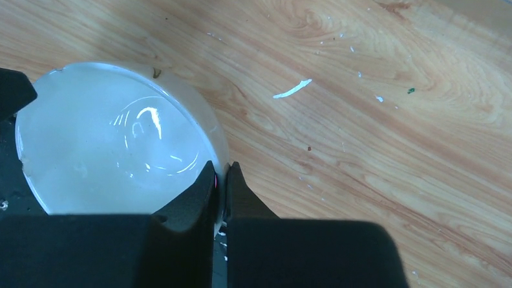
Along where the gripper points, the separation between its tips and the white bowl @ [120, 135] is 3.0 cm.
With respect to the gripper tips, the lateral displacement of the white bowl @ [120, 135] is 6.7 cm left.
